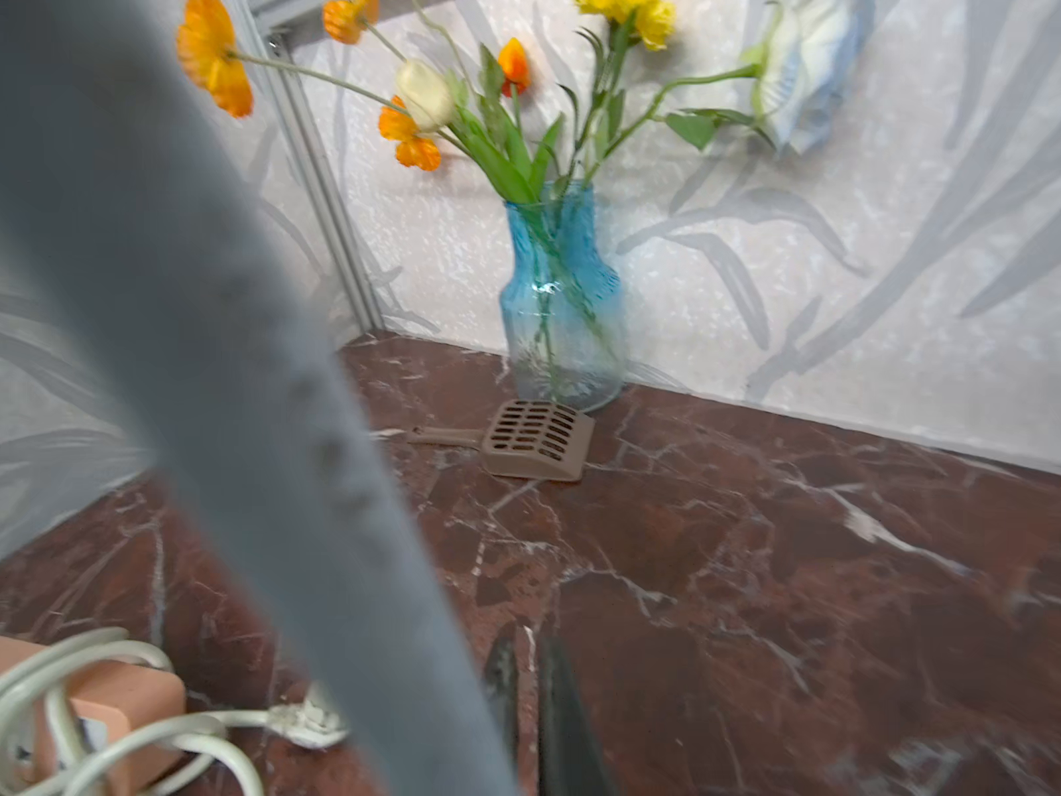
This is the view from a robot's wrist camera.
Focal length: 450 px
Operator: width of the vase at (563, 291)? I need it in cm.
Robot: Somewhere near 11.9 cm.
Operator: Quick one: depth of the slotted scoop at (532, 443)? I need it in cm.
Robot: Around 40.6 cm.
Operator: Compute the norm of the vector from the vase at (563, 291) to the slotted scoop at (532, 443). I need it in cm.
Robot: 13.7 cm
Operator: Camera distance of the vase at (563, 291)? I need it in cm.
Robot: I'd estimate 42.3 cm.
